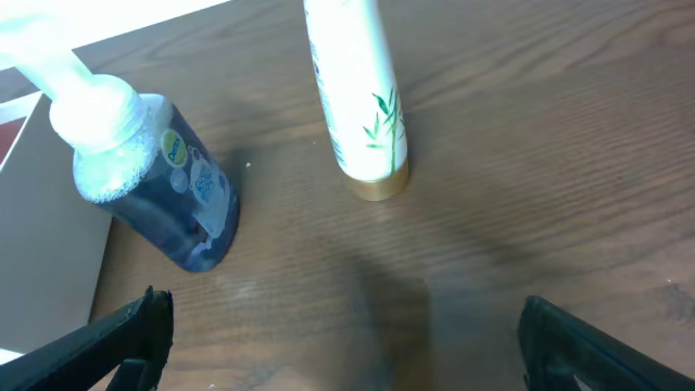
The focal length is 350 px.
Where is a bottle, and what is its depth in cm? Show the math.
Location: (353, 70)
Edge pixels: (321, 105), (397, 88)
Span in the image = √((397 - 321)² + (105 - 88)²) = 78 px
True span ≈ 4.2 cm
Depth = focal length · true span / span in the image = 350 · 4.2 / 78 = 18.8 cm
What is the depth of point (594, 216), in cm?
21.1
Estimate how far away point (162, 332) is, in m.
0.090
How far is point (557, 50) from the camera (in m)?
0.304
